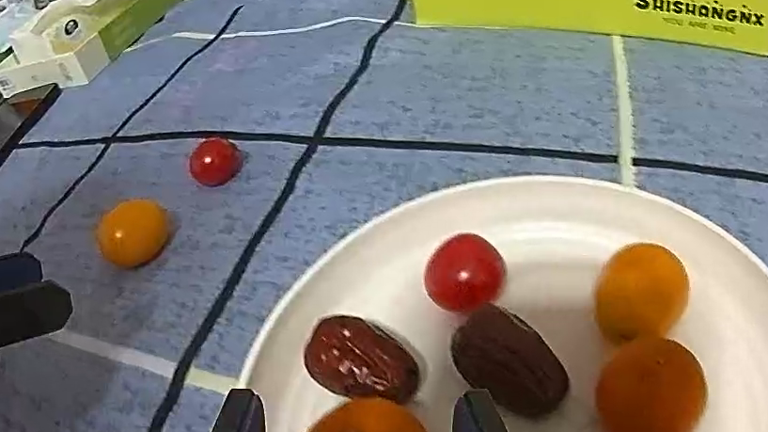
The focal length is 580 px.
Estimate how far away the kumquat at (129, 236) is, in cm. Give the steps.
True size ≈ 3.9 cm
Edges: (109, 263), (156, 201)
Size in the image = √((156 - 109)² + (263 - 201)²) = 78 px
Distance from the camera = focal length · true size / size in the image = 580 · 3.9 / 78 = 29.0 cm
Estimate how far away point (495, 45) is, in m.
0.361
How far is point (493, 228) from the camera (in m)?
0.227
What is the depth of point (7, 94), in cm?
52.7
